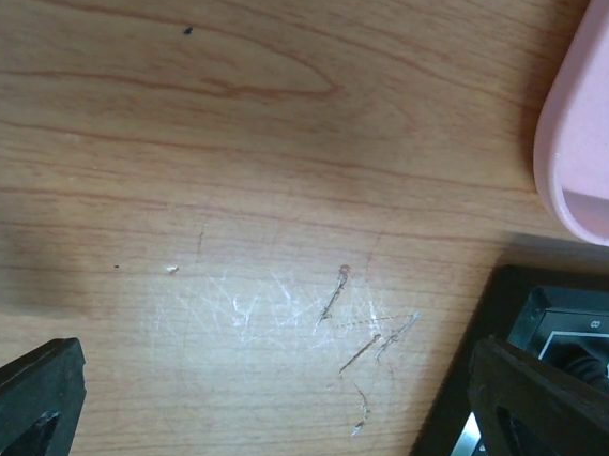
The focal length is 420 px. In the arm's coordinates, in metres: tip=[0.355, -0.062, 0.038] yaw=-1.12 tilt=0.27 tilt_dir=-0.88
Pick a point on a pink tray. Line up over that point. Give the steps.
Pink tray: at (576, 164)
Where the gripper would land: (254, 304)
Offset right in the image ≈ 0.098 m
Offset up in the image ≈ 0.036 m
Image right, in the arm's axes = (cos(yaw), sin(yaw)) = (cos(-1.12), sin(-1.12)) = (0.436, -0.900)
Image up, in the arm's axes = (-sin(yaw), cos(yaw)) = (0.900, 0.436)
Move = offset right × image right + offset up × image up = 0.098 × (0.436, -0.900) + 0.036 × (0.900, 0.436) = (0.075, -0.073) m
Goal = tip + move = (0.355, -0.062) + (0.075, -0.073) = (0.430, -0.135) m
Distance to move = √(0.075² + (-0.073)²) = 0.105 m
Lined up already (within 0.02 m)? 0.105 ≥ 0.02, so no
